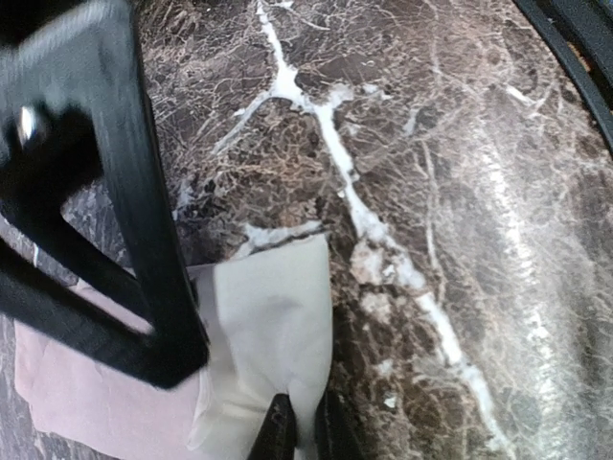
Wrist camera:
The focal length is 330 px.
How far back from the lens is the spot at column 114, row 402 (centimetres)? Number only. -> 12.9
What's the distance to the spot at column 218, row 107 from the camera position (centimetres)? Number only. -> 14.4
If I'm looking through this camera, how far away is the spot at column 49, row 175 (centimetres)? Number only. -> 8.8
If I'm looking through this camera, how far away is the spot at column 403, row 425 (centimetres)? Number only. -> 8.8
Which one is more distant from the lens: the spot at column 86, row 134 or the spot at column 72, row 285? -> spot at column 72, row 285
